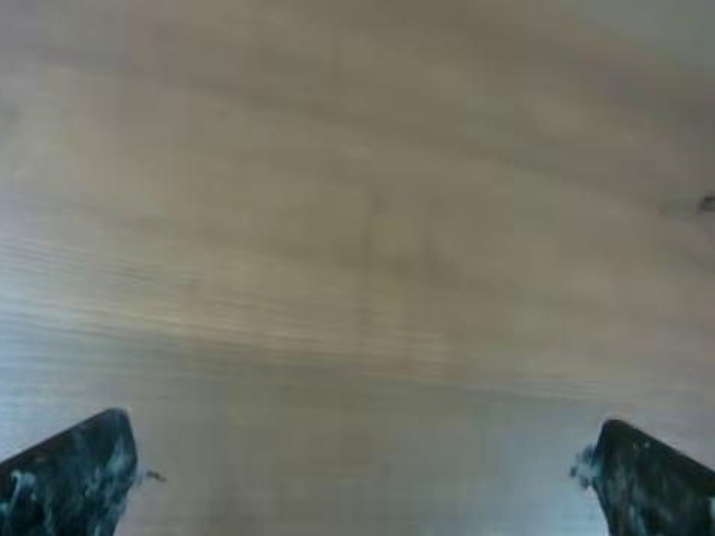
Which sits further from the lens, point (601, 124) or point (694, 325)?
point (601, 124)

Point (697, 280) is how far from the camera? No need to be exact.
330 mm

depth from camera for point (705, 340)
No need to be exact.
300 mm

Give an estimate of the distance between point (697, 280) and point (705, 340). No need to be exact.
50 mm

